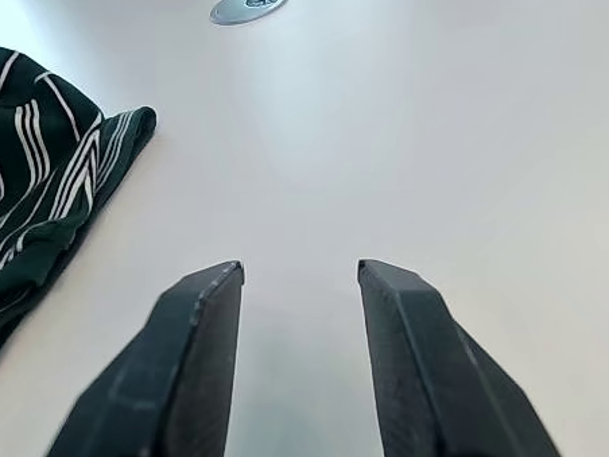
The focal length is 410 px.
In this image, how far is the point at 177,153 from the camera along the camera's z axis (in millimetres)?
215

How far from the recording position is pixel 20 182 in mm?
213

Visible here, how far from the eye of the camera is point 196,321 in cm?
6.6

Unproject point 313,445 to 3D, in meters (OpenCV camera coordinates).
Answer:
(0.002, 0.056, 0.101)

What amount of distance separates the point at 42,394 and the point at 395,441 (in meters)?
0.122

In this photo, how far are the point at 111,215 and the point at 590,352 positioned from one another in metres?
0.190

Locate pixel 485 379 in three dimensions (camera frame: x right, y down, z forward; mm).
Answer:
(26, 22, 58)

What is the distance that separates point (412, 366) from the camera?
2.37 inches

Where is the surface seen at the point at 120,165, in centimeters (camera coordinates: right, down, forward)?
(-9.3, -3.2, 20.7)

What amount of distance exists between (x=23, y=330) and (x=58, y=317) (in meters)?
0.014

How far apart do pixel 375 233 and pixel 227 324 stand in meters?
0.078

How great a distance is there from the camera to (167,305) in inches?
2.77

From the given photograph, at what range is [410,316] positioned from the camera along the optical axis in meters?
0.067

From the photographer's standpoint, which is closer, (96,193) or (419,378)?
(419,378)

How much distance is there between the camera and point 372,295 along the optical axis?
0.093 m

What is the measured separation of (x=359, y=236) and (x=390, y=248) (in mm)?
13

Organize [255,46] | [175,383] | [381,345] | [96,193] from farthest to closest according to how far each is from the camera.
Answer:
1. [255,46]
2. [96,193]
3. [381,345]
4. [175,383]

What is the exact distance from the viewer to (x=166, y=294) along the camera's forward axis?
76mm

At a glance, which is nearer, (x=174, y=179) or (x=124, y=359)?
(x=124, y=359)

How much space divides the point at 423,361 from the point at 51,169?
0.224 metres

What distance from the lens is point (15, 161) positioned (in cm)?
21.3

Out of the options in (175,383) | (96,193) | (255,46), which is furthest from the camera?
(255,46)
